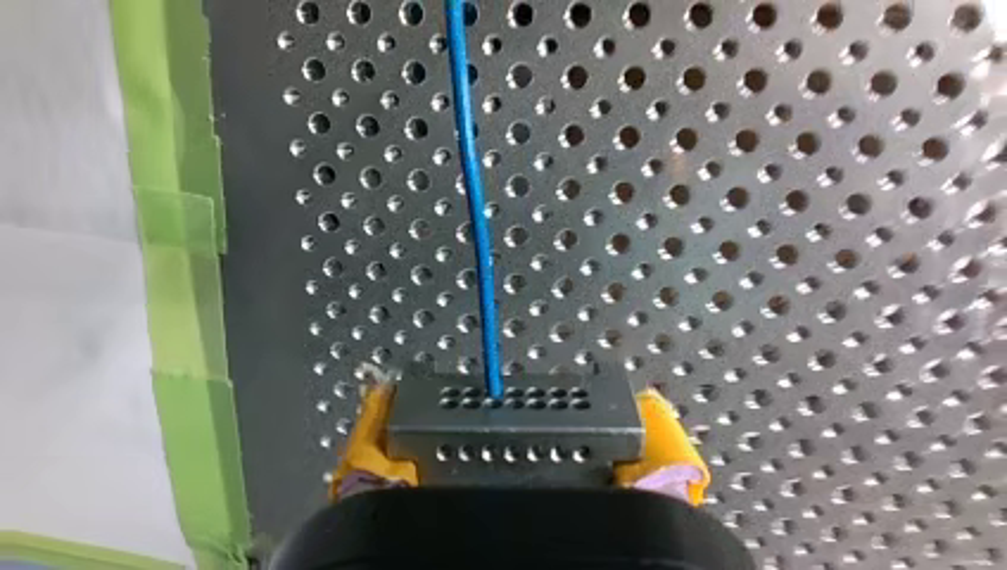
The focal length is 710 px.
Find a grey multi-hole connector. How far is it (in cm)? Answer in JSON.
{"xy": [542, 435], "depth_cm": 12.3}
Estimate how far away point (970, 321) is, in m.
0.258
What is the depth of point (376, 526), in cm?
8.9
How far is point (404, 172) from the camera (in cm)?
28.1
